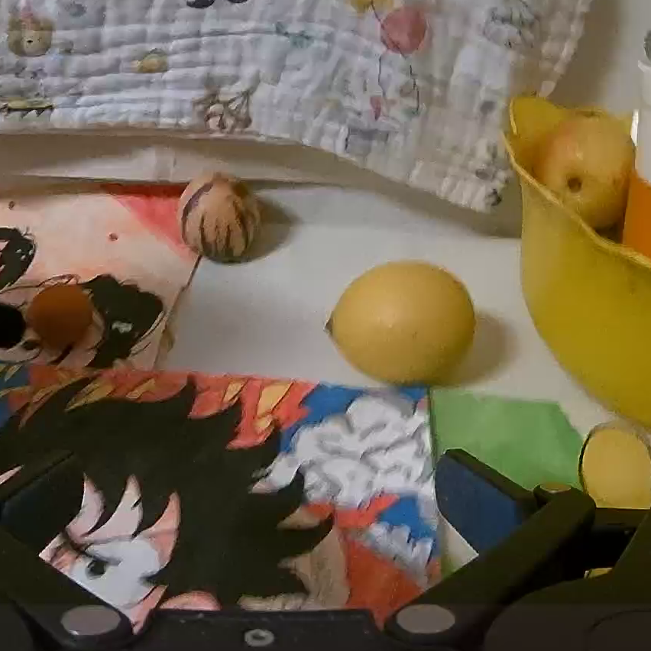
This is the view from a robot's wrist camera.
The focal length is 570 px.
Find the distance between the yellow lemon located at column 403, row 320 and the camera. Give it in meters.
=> 0.230 meters
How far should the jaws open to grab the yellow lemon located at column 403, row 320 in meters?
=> 0.059 meters
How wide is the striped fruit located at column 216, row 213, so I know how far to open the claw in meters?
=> 0.050 meters
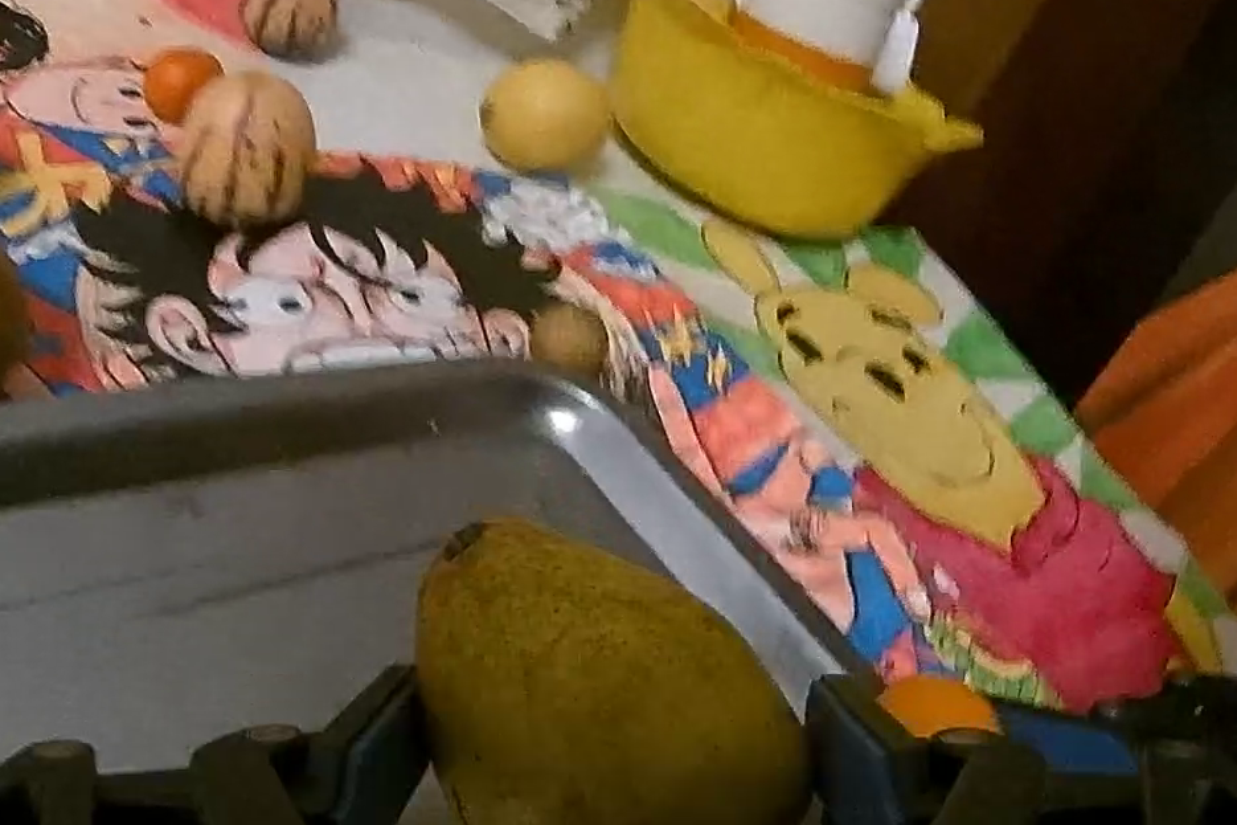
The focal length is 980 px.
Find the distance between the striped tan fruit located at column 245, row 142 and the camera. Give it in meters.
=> 0.288 meters
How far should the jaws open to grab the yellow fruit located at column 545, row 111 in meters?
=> 0.061 meters
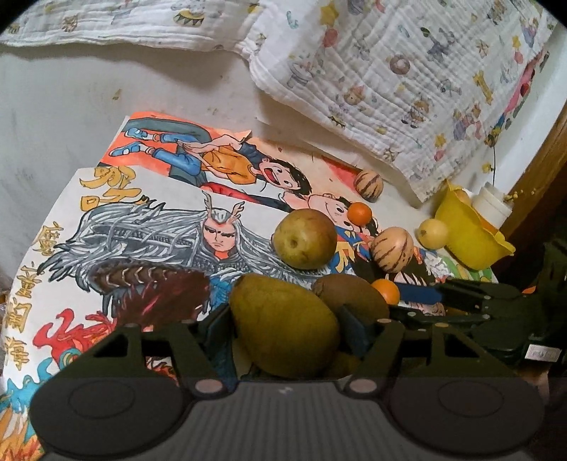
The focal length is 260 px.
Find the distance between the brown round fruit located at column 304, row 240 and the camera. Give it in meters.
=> 0.201 meters
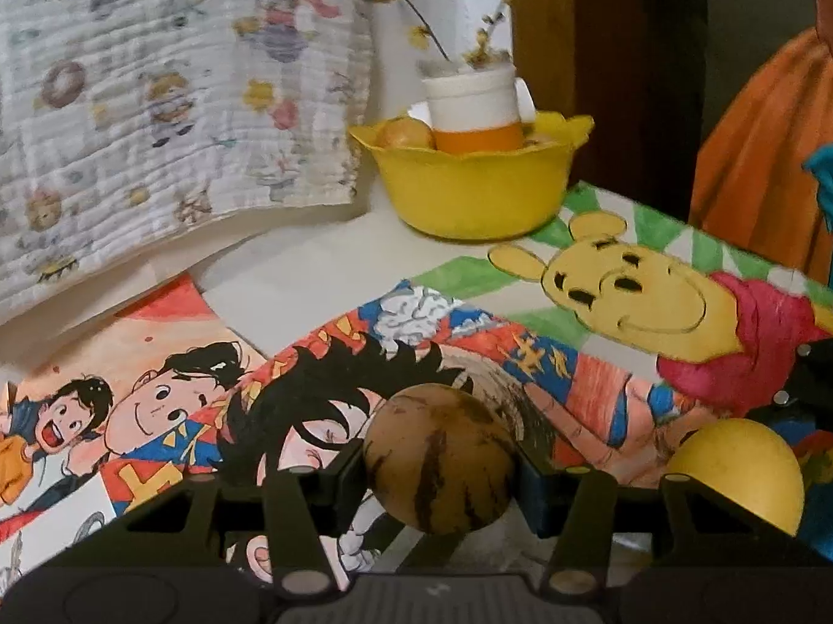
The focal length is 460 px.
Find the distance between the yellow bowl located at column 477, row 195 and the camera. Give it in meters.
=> 0.354 meters
